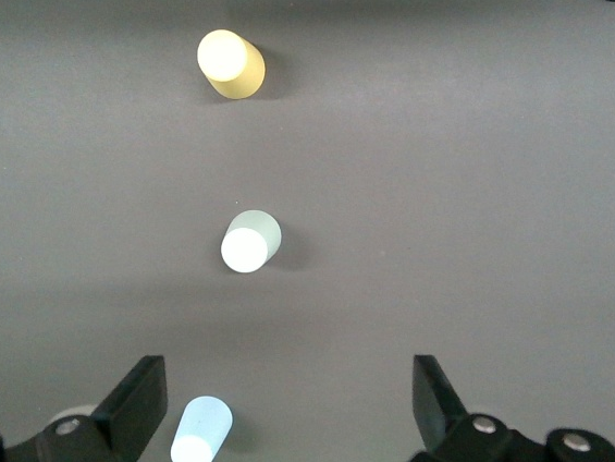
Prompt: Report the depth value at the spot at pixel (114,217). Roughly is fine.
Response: Somewhere near 60 cm.

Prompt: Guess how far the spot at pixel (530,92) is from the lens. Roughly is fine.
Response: 55 cm or so.

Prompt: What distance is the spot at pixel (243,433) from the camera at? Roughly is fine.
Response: Around 66 cm.

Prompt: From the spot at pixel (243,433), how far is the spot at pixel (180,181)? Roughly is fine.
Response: Around 40 cm.

